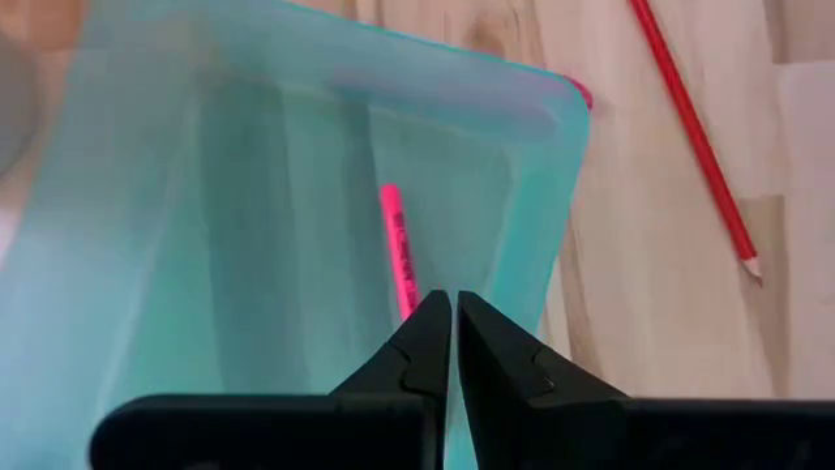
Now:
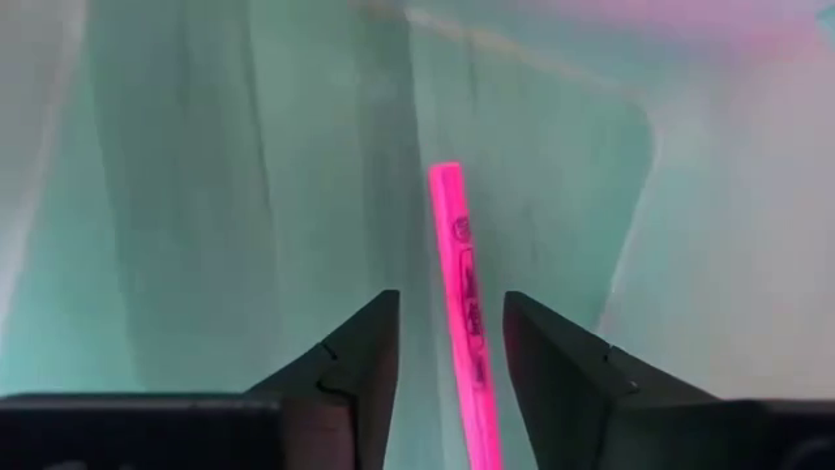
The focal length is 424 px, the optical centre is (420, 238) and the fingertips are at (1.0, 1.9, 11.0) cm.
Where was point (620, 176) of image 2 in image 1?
[493, 196]
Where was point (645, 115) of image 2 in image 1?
[507, 159]
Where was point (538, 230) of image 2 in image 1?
[443, 228]
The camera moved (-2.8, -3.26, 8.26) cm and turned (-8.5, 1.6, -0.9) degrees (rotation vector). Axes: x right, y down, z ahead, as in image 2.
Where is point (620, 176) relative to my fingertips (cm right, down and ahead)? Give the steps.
In image 1: (493, 196)
Lens distortion: small
Corrected for the turn = (493, 196) rotated by (8.5, -1.6, 0.9) degrees = (484, 132)
Shift in x = 484 - 620 = -136 px
Pixels from centre = 484 - 420 = 64 px
Depth = (focal length · move right - pixels from centre · move ahead) / shift = (424 · (-2.8) - 64 · 8.26) / (-136) = (-1187.2 - 528.64) / (-136) = -1715.84 / (-136) = 12.6 cm
Right of the camera = (x - centre x) · depth / focal length = (620 - 420) · 12.6 / 424 = 5.9 cm
Down from the camera = (y - centre y) · depth / focal length = (176 - 238) · 12.6 / 424 = -1.8 cm
From the fingertips = (right, down, depth) - fingertips = (5.9, -1.8, 12.6) - (1.0, 1.9, 11.0) = (4.9, -3.7, 1.6) cm
Would the fingertips close on that exact spot? no
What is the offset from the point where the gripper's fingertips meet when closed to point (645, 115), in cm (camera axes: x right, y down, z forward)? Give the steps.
In image 1: (507, 159)
Lens distortion: small
Corrected for the turn = (507, 159) rotated by (8.5, -1.6, 0.9) degrees = (500, 94)
Shift in x = 500 - 645 = -145 px
Pixels from centre = 500 - 420 = 80 px
Depth = (focal length · move right - pixels from centre · move ahead) / shift = (424 · (-2.8) - 80 · 8.26) / (-145) = (-1187.2 - 660.8) / (-145) = -1848 / (-145) = 12.7 cm
Right of the camera = (x - centre x) · depth / focal length = (645 - 420) · 12.7 / 424 = 6.7 cm
Down from the camera = (y - centre y) · depth / focal length = (115 - 238) · 12.7 / 424 = -3.7 cm
From the fingertips = (right, down, depth) - fingertips = (6.7, -3.7, 12.7) - (1.0, 1.9, 11.0) = (5.7, -5.6, 1.7) cm
Would the fingertips close on that exact spot? no
